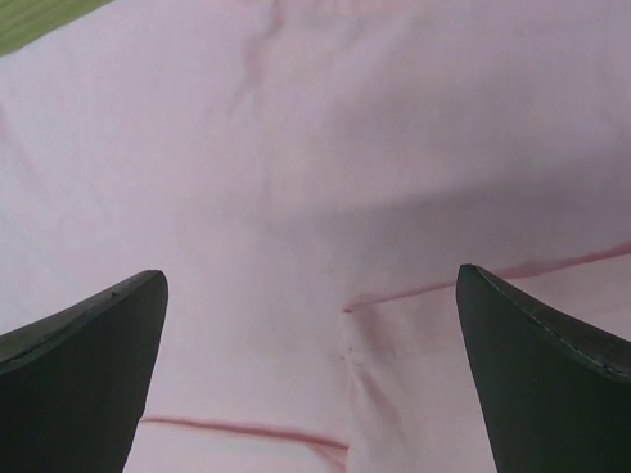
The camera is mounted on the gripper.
viewer distance to the spot at pixel (373, 302) ... 0.21 meters
the spot at pixel (378, 350) camera depth ... 0.22 meters
d(the spot at pixel (594, 429), the spot at pixel (373, 302)) ... 0.14 meters
estimated depth of the spot at pixel (594, 429) ... 0.07 meters
distance from camera to the spot at pixel (449, 420) ... 0.21 meters
camera depth of the spot at pixel (67, 3) ... 0.26 meters
the spot at pixel (285, 454) depth (from camera) ... 0.26 meters
